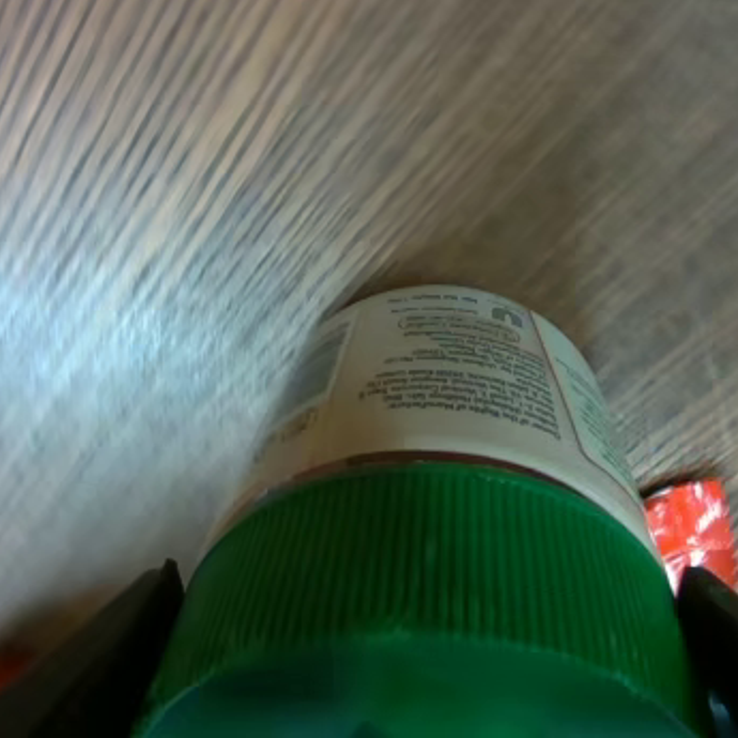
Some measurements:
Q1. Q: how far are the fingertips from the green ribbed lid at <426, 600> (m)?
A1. About 0.034 metres.

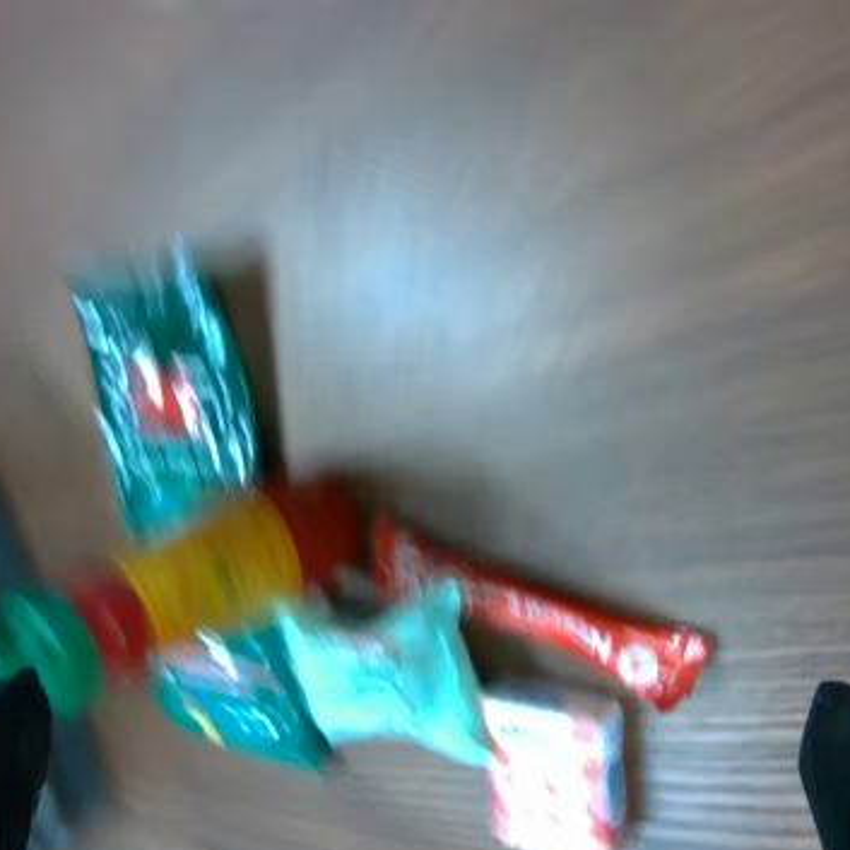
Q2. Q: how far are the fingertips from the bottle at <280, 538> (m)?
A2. About 0.253 metres.

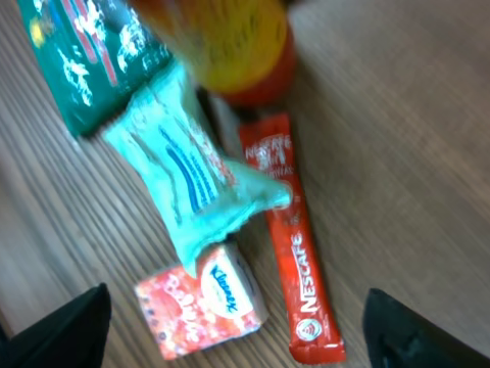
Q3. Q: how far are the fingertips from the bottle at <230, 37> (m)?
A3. About 0.107 metres.

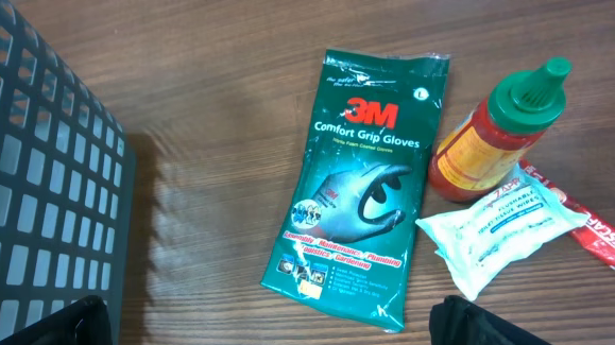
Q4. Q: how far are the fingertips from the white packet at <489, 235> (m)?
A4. About 0.282 metres.

